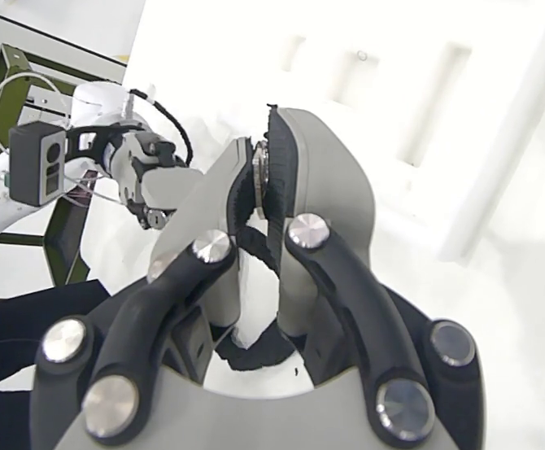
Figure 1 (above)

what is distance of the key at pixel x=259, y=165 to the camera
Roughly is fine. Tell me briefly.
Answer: About 114 millimeters from the camera.
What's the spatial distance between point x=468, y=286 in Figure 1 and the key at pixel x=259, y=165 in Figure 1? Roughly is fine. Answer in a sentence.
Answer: I'd say 247 millimeters.
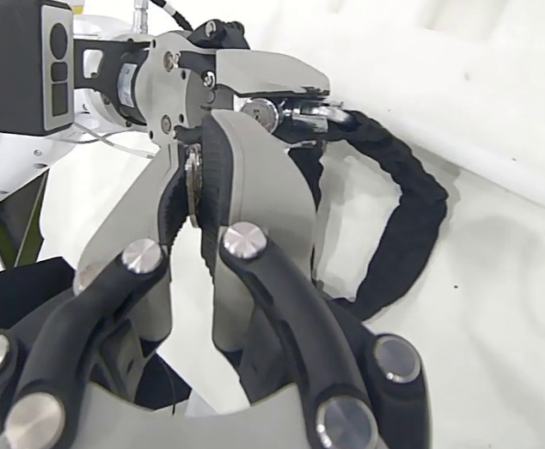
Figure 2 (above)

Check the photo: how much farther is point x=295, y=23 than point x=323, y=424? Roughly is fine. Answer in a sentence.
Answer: It's 268 millimeters deeper.
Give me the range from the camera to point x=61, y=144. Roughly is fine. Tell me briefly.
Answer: Approximately 333 millimeters.
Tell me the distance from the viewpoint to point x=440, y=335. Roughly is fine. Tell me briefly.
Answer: Estimated at 323 millimeters.
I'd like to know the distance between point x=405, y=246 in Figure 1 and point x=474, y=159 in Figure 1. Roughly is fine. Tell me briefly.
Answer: Roughly 104 millimeters in a straight line.
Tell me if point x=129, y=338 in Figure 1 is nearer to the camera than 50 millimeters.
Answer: nope
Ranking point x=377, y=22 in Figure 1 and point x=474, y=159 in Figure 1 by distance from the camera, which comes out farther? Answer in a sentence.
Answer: Point x=377, y=22 in Figure 1 is further.
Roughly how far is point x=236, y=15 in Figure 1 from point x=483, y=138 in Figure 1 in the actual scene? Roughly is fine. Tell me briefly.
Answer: Straight line: 395 millimeters.
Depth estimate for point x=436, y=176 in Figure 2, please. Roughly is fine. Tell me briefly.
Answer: Maybe 316 millimeters.
